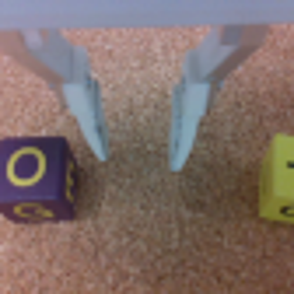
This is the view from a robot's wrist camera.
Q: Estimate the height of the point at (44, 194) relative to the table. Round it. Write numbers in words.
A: Three centimetres
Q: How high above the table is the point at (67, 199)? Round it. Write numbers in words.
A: Two centimetres
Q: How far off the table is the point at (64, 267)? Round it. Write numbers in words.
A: Zero centimetres
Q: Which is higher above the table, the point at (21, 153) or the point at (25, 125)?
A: The point at (21, 153)
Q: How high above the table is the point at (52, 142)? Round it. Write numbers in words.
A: Three centimetres
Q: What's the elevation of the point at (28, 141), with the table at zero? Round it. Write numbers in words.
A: Three centimetres
